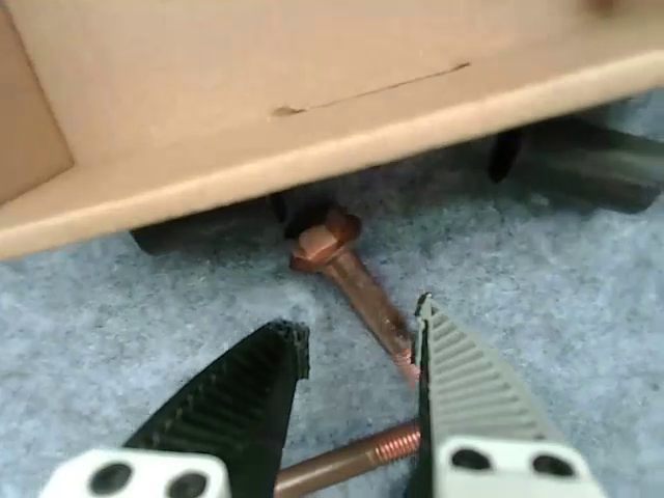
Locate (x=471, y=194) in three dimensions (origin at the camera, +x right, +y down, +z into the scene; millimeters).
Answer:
(36, -14, 121)

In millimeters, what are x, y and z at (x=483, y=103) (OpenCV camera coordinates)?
(20, -20, 63)

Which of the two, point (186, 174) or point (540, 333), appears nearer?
point (186, 174)

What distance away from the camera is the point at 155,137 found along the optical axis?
0.115 meters

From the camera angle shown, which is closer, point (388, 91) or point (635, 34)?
point (635, 34)

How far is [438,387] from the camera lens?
0.305 feet

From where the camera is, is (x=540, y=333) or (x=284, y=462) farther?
(x=284, y=462)

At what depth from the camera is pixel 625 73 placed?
6.2 cm

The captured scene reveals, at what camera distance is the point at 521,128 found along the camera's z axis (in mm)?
103

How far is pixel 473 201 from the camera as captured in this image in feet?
0.399

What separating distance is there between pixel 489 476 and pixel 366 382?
0.074 meters

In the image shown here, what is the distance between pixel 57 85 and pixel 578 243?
0.448 ft

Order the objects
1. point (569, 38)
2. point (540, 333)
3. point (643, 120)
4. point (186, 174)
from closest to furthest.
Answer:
point (186, 174), point (569, 38), point (643, 120), point (540, 333)

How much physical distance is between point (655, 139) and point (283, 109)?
0.091m

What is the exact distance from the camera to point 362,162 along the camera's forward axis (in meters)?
0.066

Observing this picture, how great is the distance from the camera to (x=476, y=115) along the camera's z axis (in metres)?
0.063

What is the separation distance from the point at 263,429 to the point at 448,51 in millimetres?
91

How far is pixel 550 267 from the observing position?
0.419 feet

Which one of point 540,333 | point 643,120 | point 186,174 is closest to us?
point 186,174

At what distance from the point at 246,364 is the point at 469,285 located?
0.064 meters

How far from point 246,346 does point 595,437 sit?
0.116 meters

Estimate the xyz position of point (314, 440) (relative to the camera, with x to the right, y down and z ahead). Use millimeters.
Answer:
(-6, 62, 152)

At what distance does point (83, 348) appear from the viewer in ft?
0.464
